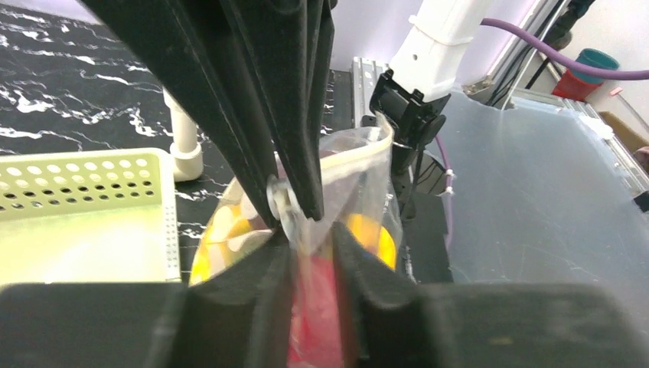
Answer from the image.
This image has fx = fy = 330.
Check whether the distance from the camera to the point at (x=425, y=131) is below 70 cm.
Yes

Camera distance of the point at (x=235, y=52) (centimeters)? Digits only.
9.3

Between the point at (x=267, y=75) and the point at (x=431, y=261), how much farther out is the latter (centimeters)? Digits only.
32.7

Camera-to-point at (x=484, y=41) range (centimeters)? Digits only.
63.8

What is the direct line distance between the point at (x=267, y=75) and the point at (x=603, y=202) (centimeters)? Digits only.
69.1

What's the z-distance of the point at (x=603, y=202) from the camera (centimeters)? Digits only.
55.8

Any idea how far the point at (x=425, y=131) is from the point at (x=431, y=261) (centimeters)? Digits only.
15.9

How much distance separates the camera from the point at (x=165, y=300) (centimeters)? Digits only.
3.5

